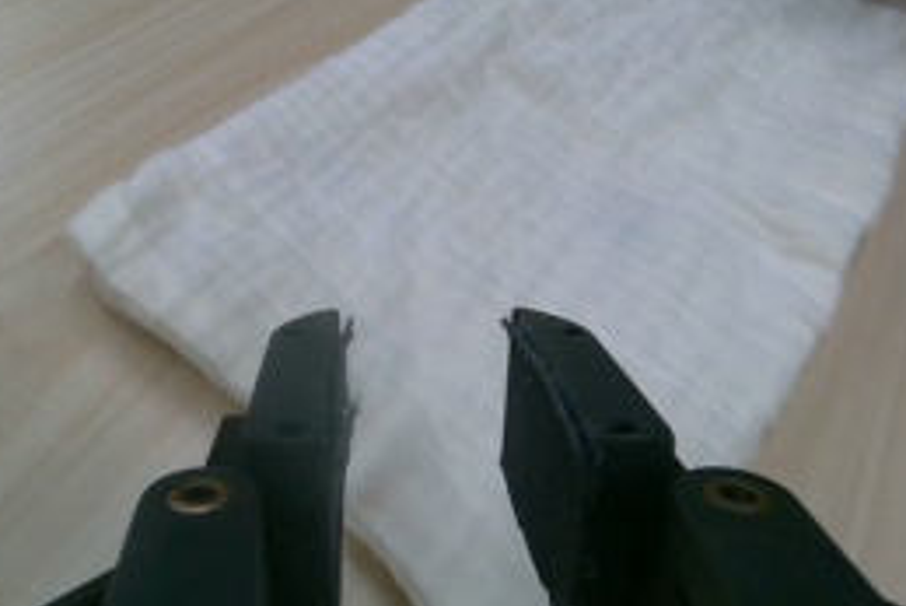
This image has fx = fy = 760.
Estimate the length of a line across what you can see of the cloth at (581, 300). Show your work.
Physical size ≈ 15.8 cm
Edges: (210, 131), (786, 394)
Size in the image = √((786 − 210)² + (394 − 131)²) = 633 px
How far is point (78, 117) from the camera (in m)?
0.202
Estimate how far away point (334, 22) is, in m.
0.240
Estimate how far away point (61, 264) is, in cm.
17.4
